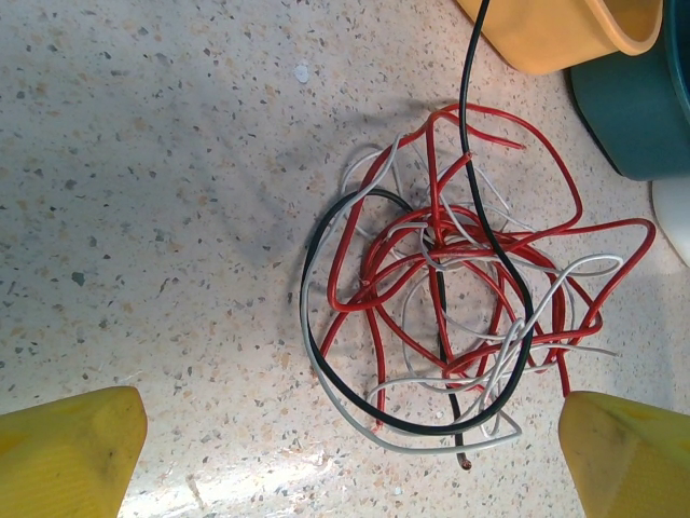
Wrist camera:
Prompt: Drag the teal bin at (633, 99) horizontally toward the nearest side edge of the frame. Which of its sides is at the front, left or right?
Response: right

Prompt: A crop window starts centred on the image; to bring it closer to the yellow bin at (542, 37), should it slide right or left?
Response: right

